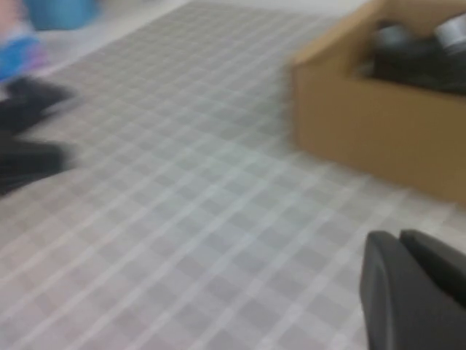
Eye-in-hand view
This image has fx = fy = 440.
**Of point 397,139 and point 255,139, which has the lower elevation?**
point 255,139

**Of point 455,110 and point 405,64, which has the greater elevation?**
point 455,110

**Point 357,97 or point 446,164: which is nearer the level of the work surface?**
point 446,164

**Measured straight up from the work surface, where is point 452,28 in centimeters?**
12.0

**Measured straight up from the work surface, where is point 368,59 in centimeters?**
6.6

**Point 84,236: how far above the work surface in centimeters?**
0.0

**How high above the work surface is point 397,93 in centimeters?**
11.9

